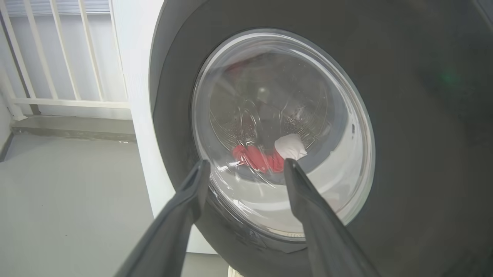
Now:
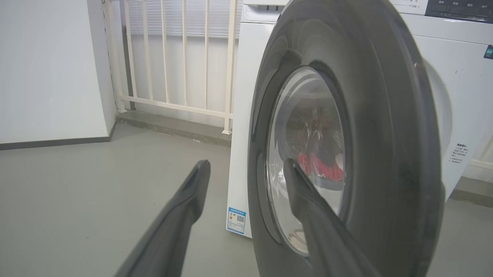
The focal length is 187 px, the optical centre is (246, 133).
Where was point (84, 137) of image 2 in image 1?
out of view
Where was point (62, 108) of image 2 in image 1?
out of view
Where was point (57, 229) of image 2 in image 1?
out of view
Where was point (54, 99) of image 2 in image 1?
out of view
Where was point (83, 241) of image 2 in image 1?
out of view
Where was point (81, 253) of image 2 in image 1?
out of view
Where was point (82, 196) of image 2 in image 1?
out of view
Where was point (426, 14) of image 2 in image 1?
out of view
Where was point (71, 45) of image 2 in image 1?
out of view
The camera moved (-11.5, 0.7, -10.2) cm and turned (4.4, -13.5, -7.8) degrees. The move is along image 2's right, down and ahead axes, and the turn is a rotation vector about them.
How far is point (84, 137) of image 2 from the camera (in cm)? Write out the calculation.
Match in image 1: out of view, so can't triangulate
Depth ≈ 128.9 cm
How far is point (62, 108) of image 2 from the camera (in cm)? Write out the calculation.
Match in image 1: out of view, so can't triangulate
Depth ≈ 117.6 cm
